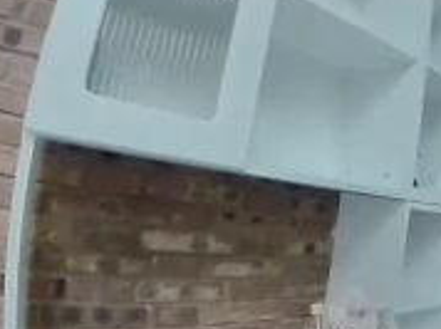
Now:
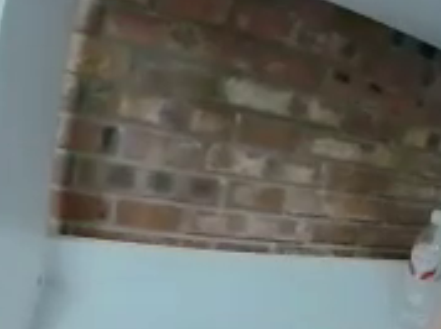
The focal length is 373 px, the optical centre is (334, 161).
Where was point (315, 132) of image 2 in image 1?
[215, 260]
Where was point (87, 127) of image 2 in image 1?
[43, 281]
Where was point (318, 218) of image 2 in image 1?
[228, 325]
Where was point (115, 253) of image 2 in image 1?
out of view
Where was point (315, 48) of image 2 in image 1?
[206, 199]
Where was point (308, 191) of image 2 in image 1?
[216, 305]
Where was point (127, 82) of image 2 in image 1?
[71, 245]
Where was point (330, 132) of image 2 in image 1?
[227, 257]
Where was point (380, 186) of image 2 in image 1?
[274, 291]
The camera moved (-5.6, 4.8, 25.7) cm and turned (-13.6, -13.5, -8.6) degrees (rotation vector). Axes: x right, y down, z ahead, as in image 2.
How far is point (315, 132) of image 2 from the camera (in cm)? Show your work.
Same point in image 1: (215, 260)
Lens distortion: too large to triangulate
Estimated depth ≈ 67.3 cm
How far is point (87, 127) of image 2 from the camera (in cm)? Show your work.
Same point in image 1: (43, 281)
Lens distortion: too large to triangulate
Estimated depth ≈ 50.5 cm
